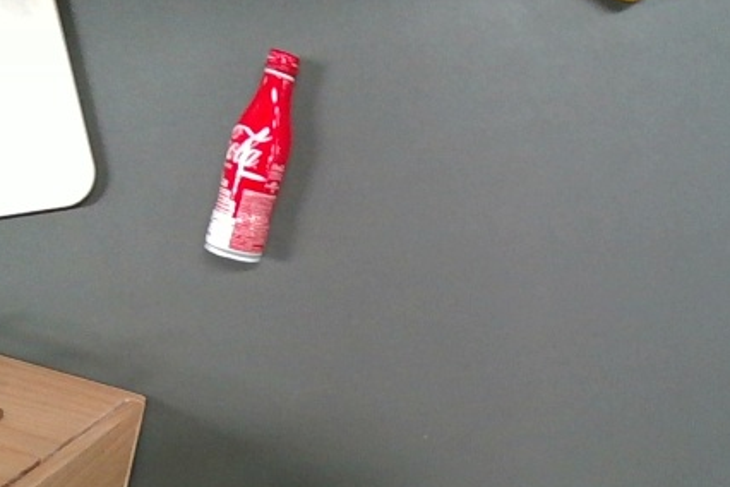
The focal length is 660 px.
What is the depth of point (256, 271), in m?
0.631
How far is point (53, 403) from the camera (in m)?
0.595
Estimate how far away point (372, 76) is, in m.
0.596
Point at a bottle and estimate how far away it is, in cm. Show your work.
Location: (259, 150)
Edges: (229, 258), (284, 51)
Span in the image = √((284 − 229)² + (258 − 51)²) = 214 px
Real span ≈ 18.6 cm
Distance from the camera = focal length × real span / span in the image = 660 × 18.6 / 214 = 57.4 cm
